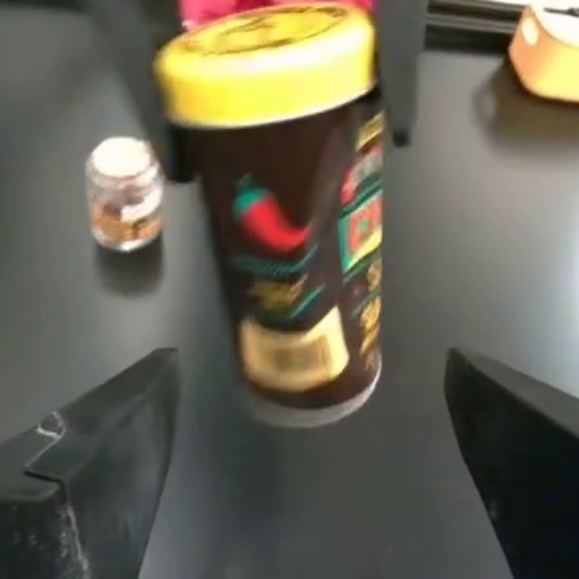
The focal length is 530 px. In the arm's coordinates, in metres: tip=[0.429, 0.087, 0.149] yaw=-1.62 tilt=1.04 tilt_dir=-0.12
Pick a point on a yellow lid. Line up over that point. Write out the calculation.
Yellow lid: pixel (272, 65)
Spot straight below the gripper: (256, 549)
Error right in the picture ≈ -0.016 m (measured in the arm's xy plane; from this camera angle, the point appears right of the landing spot)
Error up in the picture ≈ 0.039 m
Picture right, in the arm's axes = (cos(yaw), sin(yaw)) = (cos(-1.62), sin(-1.62)) = (-0.049, -0.999)
Picture up, in the arm's axes = (-sin(yaw), cos(yaw)) = (0.999, -0.049)
Move = error right * picture right + error up * picture up = -0.016 * (-0.049, -0.999) + 0.039 * (0.999, -0.049) = (0.040, 0.014) m
New position = tip + move = (0.429, 0.087) + (0.040, 0.014) = (0.469, 0.101) m
Length of the move = sqrt(0.040^2 + 0.014^2) = 0.042 m
Lined up already (within 0.02 m)? 0.042 >= 0.02, so no
